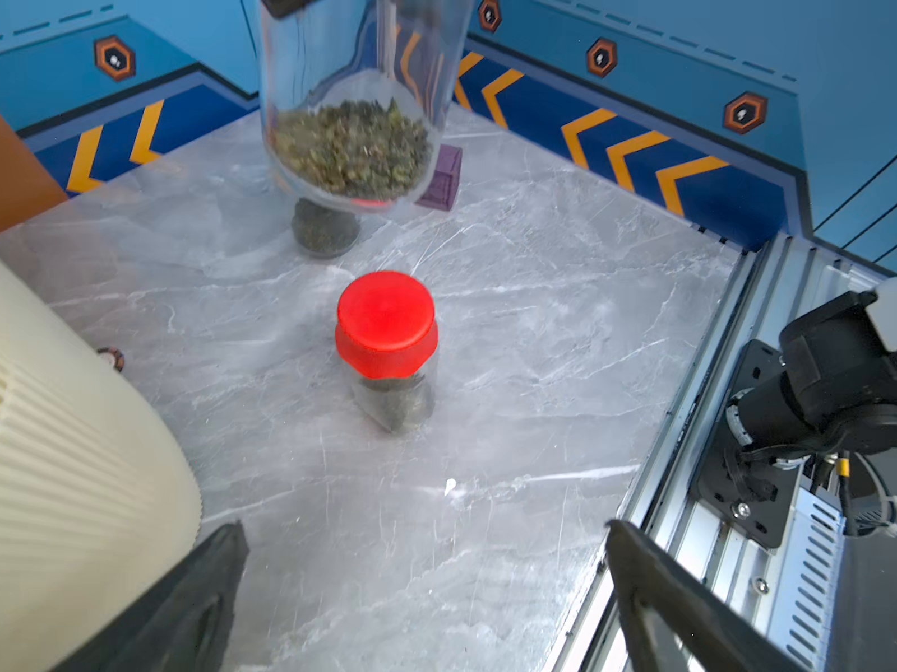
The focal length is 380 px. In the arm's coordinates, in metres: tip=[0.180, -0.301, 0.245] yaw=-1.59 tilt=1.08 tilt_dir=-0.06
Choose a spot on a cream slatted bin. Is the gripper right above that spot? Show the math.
Cream slatted bin: at (54, 502)
Going straight down, the gripper lands at: (407, 588)
Offset right in the image ≈ -0.150 m
Offset up in the image ≈ 0.021 m
Image right, in the arm's axes = (cos(yaw), sin(yaw)) = (cos(-1.59), sin(-1.59)) = (-0.019, -1.000)
Image up, in the arm's axes = (-sin(yaw), cos(yaw)) = (1.000, -0.019)
Move = offset right × image right + offset up × image up = -0.150 × (-0.019, -1.000) + 0.021 × (1.000, -0.019) = (0.024, 0.150) m
Target = tip + move = (0.180, -0.301) + (0.024, 0.150) = (0.204, -0.151) m
Length of the move = √(0.024² + 0.150²) = 0.152 m
Lined up (within 0.02 m)? 0.152 ≥ 0.02, so no
